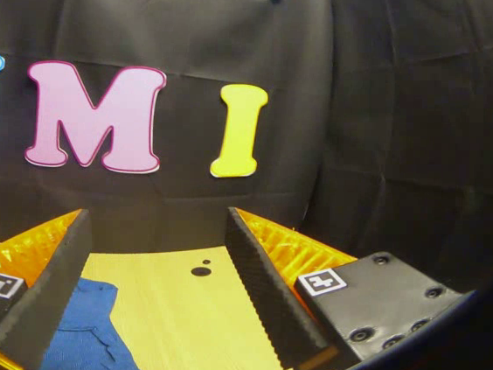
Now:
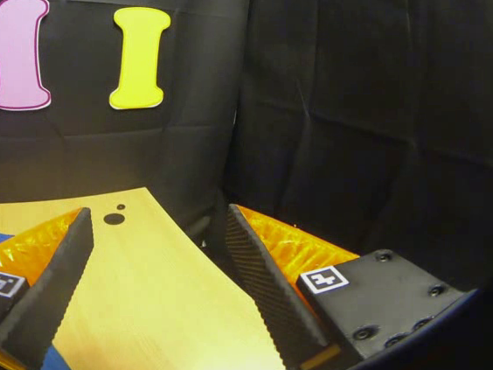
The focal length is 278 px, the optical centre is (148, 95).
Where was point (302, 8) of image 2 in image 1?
[379, 82]
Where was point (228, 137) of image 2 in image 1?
[307, 203]
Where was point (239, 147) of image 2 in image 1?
[317, 212]
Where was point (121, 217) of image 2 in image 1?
[208, 270]
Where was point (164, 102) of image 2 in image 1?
[256, 171]
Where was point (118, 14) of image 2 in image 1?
[224, 90]
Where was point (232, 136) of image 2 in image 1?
[311, 202]
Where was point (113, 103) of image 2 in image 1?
[213, 171]
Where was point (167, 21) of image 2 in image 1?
[265, 98]
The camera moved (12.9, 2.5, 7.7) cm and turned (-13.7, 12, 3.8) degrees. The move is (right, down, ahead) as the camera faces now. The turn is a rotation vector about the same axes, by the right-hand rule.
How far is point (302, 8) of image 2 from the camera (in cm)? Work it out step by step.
Same point in image 1: (379, 82)
Lens distortion: too large to triangulate
Depth ≈ 68.8 cm
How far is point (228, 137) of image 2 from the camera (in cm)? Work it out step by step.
Same point in image 1: (307, 203)
Lens distortion: too large to triangulate
Depth ≈ 94.2 cm
